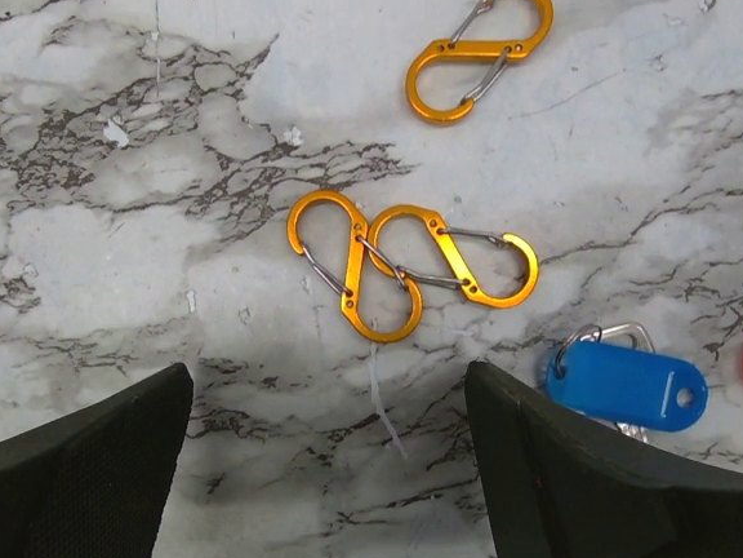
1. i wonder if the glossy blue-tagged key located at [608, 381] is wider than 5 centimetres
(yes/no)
No
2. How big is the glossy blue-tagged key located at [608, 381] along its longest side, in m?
Roughly 0.049 metres
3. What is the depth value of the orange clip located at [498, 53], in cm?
Roughly 14.7 centimetres
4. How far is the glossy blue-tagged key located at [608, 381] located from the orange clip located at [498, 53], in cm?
Roughly 10.1 centimetres
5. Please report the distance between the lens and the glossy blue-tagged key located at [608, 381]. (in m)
Roughly 0.145 metres
